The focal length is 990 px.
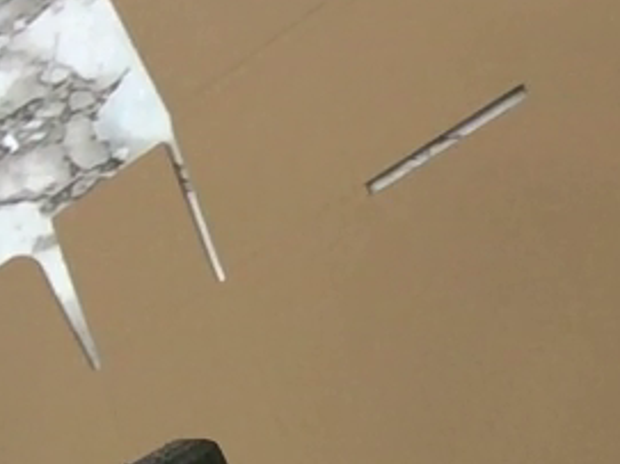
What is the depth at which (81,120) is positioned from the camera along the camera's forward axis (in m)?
0.40

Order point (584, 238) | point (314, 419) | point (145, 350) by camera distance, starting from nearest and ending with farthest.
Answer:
point (584, 238) → point (314, 419) → point (145, 350)

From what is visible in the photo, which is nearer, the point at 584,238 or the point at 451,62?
the point at 584,238

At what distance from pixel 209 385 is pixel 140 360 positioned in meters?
0.03

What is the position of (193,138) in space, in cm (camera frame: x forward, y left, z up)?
(37.0, 3.8, 3.2)

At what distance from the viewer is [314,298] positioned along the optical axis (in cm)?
32.8

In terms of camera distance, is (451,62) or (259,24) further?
(259,24)

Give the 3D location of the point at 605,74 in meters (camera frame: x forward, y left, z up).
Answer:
(0.290, -0.087, 0.048)

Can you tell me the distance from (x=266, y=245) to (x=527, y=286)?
0.09 m

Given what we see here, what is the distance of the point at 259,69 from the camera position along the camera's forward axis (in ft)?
1.18

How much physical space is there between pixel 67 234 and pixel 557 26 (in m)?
0.19

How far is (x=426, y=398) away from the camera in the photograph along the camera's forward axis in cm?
29.8

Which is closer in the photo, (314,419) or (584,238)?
(584,238)

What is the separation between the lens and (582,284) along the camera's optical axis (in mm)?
279

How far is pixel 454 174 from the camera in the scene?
1.018ft

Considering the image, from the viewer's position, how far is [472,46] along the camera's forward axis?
31.7cm

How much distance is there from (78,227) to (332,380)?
123mm

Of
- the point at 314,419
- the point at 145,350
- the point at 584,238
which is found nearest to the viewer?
the point at 584,238

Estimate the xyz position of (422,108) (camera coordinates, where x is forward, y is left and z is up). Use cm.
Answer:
(32.2, -3.6, 3.9)

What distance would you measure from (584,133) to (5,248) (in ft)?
0.75

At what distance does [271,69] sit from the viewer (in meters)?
0.36

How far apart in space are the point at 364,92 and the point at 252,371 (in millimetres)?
98

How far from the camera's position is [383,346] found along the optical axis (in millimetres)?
311
